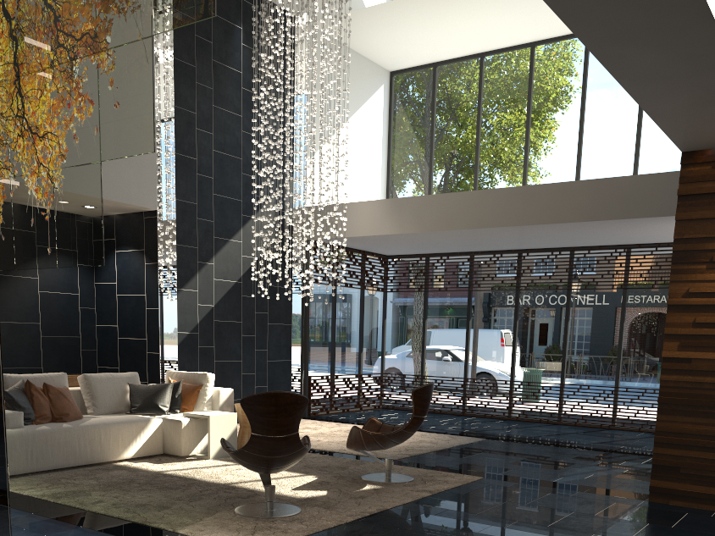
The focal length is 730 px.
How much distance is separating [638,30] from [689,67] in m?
0.62

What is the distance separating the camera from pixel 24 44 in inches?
192

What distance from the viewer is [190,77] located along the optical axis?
10257mm

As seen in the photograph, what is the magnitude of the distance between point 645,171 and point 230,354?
6.64 meters

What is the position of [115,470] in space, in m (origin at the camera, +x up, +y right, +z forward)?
(-1.84, -2.26, 6.61)

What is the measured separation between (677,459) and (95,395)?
5638 mm

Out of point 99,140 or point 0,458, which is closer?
point 0,458

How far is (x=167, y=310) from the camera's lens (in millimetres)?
9631

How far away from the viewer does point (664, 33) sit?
398cm

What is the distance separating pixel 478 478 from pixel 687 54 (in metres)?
3.92

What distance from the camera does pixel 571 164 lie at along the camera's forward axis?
1212 centimetres

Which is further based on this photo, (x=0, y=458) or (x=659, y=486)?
(x=659, y=486)

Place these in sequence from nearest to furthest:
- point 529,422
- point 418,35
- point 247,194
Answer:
point 247,194, point 529,422, point 418,35

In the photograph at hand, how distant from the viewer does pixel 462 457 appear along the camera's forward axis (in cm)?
796

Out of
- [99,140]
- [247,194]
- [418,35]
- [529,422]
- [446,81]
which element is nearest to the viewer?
[99,140]

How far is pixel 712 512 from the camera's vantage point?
18.0 ft

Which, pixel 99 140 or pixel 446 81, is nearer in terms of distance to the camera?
pixel 99 140

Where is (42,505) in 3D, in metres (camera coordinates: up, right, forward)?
(-1.72, -2.35, 5.20)

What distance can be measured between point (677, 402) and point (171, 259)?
254 inches

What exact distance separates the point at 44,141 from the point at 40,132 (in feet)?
0.23

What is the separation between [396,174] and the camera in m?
14.0

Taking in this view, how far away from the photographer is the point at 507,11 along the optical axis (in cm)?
1168

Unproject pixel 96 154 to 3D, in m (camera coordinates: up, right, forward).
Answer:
(0.61, -1.46, 4.43)
